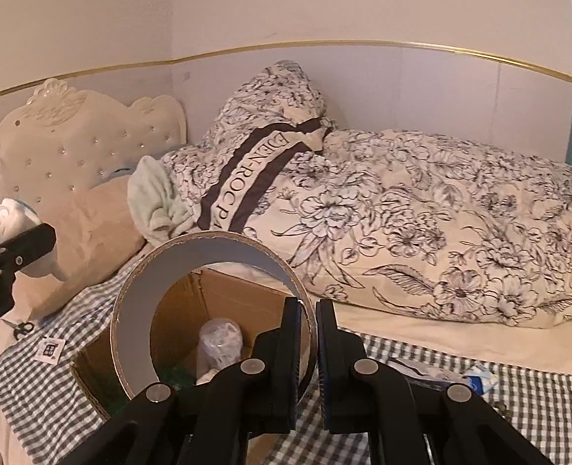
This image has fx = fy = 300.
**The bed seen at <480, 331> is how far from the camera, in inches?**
It's 18.8 in away.

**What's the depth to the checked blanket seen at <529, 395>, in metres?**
I'd say 0.319 m.

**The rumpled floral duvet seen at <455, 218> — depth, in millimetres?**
It's roughly 565 mm from the lens.

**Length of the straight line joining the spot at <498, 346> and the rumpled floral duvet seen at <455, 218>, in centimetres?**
Somewhere around 27.8 cm.

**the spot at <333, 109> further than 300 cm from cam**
No.

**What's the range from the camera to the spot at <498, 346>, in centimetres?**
I'd estimate 43.6 cm.

